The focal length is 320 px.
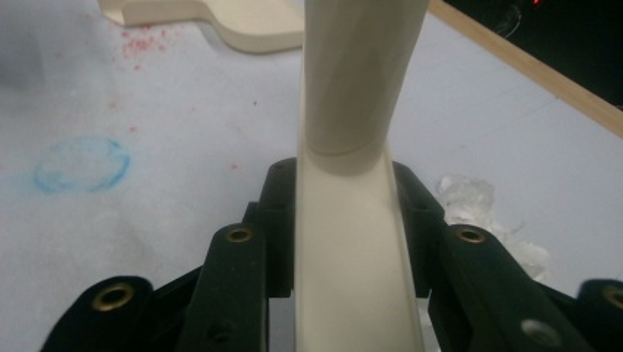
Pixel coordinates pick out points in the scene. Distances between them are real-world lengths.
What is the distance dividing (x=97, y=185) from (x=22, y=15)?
0.198 meters

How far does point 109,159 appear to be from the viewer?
7.47 inches

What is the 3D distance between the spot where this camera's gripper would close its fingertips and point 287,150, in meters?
0.109

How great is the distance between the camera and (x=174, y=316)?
6.4 centimetres

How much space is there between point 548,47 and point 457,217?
5.751 feet

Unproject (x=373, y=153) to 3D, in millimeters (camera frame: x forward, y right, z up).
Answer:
(94, 18, 7)

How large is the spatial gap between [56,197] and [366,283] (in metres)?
0.179

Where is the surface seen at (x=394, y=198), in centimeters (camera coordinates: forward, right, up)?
(8.6, 2.3, -0.6)

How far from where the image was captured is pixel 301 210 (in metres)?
0.084

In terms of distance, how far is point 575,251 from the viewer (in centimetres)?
19.8

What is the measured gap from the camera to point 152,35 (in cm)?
27.3

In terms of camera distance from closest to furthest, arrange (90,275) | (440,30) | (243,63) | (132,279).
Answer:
1. (132,279)
2. (90,275)
3. (243,63)
4. (440,30)

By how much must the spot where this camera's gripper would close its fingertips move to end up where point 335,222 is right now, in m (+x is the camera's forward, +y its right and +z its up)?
(-0.031, -0.002, -0.005)

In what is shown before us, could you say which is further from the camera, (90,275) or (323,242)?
(90,275)

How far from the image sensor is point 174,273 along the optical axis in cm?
15.5

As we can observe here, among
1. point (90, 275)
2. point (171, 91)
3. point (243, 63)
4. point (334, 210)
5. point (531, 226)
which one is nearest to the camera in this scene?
point (334, 210)

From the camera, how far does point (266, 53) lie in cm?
28.3

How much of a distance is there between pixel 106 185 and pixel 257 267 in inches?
6.21

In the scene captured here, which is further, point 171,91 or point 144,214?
point 171,91

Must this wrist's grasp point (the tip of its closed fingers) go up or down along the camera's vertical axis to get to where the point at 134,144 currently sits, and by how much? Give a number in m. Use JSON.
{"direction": "up", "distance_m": 0.026}

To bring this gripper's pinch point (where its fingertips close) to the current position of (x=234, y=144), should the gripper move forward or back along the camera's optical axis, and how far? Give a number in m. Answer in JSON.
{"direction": "forward", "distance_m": 0.100}

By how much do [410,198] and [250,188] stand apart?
125 mm

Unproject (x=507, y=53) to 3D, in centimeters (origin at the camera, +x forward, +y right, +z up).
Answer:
(39.1, 24.3, 15.1)

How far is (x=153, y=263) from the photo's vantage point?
0.513 ft

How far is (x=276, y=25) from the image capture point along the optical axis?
1.037ft

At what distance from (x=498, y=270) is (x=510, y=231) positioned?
0.169m

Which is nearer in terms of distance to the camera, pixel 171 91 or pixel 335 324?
pixel 335 324
